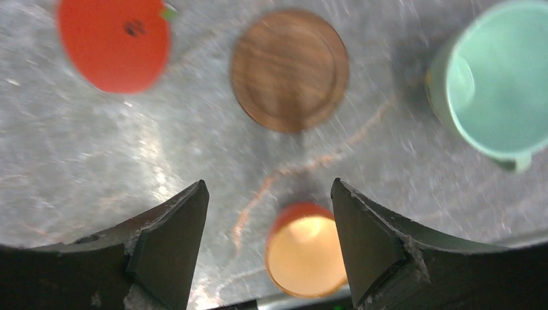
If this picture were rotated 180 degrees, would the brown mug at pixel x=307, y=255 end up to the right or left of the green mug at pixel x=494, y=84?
right
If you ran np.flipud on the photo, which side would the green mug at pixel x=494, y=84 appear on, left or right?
right
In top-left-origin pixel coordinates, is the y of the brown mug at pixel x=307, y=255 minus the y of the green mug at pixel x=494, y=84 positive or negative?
positive
